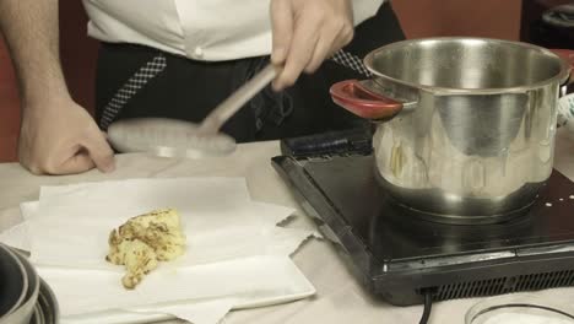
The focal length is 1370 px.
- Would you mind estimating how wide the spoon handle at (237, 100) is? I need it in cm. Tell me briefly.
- The breadth of the spoon handle at (237, 100) is about 2 centimetres.
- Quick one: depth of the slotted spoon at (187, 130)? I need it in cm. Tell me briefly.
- The distance from the camera to the slotted spoon at (187, 130) is 167 centimetres.
